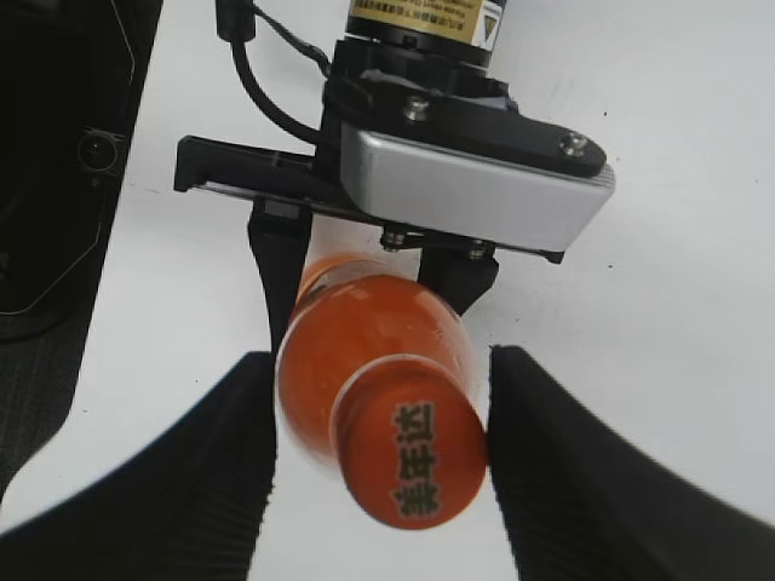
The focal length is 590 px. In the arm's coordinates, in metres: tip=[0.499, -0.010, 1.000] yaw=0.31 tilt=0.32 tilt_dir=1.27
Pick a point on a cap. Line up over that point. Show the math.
Cap: at (412, 460)
Going straight down, the gripper lands at: (384, 393)
Offset right in the picture ≈ 0.004 m
Offset up in the picture ≈ -0.012 m
Picture right, in the arm's axes = (cos(yaw), sin(yaw)) = (cos(0.31), sin(0.31)) = (0.952, 0.305)
Picture up, in the arm's axes = (-sin(yaw), cos(yaw)) = (-0.305, 0.952)
Move = offset right × picture right + offset up × picture up = 0.004 × (0.952, 0.305) + (-0.012) × (-0.305, 0.952) = (0.007, -0.010) m
New position = tip + move = (0.499, -0.010) + (0.007, -0.010) = (0.506, -0.020) m
Length of the move = √(0.007² + (-0.010)²) = 0.012 m
Lined up before the move (within 0.02 m)? 0.012 < 0.02, so yes
